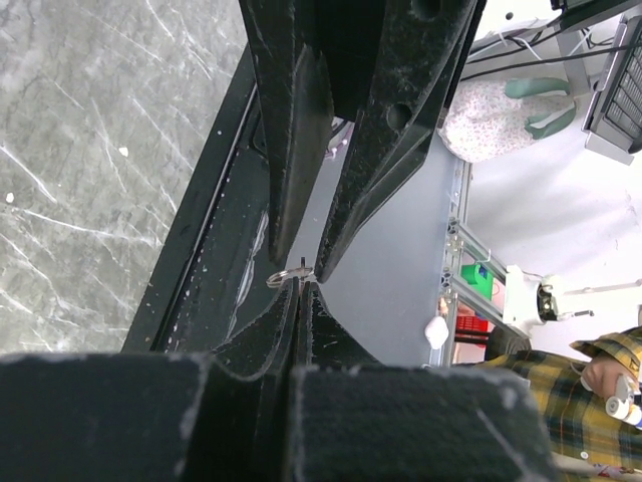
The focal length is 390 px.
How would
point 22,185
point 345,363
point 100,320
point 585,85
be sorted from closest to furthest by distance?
point 345,363 < point 22,185 < point 100,320 < point 585,85

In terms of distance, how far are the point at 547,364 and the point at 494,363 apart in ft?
0.40

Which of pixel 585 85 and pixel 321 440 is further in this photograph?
pixel 585 85

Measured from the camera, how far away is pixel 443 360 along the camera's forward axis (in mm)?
765

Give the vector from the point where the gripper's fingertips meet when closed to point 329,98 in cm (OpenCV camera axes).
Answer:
(1.0, -8.1, 2.1)

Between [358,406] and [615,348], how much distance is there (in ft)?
3.11

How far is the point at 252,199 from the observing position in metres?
0.49

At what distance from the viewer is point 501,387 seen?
0.108 ft

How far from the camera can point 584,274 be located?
171.5cm

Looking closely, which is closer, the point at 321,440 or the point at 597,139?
the point at 321,440

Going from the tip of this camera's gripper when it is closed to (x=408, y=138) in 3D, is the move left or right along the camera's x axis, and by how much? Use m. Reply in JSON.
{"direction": "right", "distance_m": 0.039}

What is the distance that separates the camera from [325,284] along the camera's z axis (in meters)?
0.57

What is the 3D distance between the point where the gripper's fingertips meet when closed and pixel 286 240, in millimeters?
31

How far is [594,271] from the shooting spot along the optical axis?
1.68 meters

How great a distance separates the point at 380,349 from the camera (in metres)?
0.64

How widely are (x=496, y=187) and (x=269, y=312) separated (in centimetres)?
124.9

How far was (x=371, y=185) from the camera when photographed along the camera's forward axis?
0.14 m

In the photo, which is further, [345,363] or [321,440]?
[345,363]

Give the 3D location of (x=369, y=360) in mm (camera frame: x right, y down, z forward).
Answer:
(10, 23, 78)

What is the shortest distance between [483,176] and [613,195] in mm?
443

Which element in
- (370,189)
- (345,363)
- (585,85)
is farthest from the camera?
(585,85)

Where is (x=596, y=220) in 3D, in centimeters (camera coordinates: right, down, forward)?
(95.6, -8.0, 134.3)

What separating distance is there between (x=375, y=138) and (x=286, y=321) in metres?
0.07

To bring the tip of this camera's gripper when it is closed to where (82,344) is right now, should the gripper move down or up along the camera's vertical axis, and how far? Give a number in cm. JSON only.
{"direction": "down", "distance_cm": 7.4}

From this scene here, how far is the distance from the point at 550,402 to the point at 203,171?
0.88m

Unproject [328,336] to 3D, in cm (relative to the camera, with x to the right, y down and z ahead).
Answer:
(0.2, 2.2, 9.2)

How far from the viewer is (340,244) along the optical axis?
155 mm
